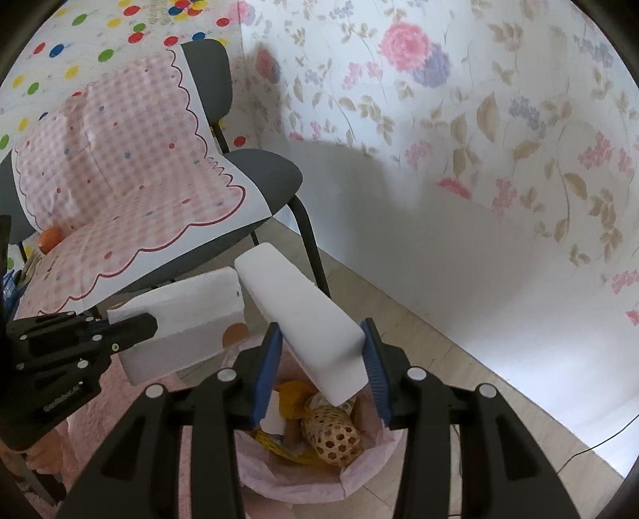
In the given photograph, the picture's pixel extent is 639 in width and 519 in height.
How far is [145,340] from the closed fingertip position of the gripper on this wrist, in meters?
0.123

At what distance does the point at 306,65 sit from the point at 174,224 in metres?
0.528

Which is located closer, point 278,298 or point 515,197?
point 278,298

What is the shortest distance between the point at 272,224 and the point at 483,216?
886 millimetres

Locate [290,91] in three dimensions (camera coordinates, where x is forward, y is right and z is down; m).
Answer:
(0.576, -0.084, -0.516)

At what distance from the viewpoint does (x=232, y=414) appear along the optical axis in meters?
0.063

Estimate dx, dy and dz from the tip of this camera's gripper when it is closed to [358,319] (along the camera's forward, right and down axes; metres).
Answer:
(0.579, 0.115, 0.112)

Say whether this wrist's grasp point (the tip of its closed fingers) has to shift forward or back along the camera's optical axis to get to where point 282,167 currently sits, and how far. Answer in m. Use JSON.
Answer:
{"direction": "forward", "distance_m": 0.236}

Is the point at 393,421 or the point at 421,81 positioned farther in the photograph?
the point at 421,81

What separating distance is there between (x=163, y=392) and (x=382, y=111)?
0.546 meters

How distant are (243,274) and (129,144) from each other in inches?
22.24

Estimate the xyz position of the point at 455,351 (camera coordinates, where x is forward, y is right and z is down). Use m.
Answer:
(0.600, 0.391, 0.234)

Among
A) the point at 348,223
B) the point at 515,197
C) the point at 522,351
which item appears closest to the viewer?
the point at 515,197

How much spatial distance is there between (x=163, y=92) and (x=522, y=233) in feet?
2.684

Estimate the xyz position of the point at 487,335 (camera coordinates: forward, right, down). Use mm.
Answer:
(499, 424, 166)

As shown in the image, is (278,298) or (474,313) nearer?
(278,298)

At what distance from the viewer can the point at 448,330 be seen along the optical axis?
61.1 centimetres

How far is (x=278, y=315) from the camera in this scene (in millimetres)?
118

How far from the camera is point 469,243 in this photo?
0.435 m

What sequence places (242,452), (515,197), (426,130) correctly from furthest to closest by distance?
(426,130) > (515,197) > (242,452)

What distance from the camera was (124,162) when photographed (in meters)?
0.414

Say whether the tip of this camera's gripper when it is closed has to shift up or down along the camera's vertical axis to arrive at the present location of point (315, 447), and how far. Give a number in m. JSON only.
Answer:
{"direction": "down", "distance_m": 0.219}

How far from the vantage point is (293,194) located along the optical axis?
339 millimetres

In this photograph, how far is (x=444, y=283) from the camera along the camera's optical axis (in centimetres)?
54.6

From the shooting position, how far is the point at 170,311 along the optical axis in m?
0.149

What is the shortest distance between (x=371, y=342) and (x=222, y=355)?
0.654 m

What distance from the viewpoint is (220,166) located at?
42.8 centimetres
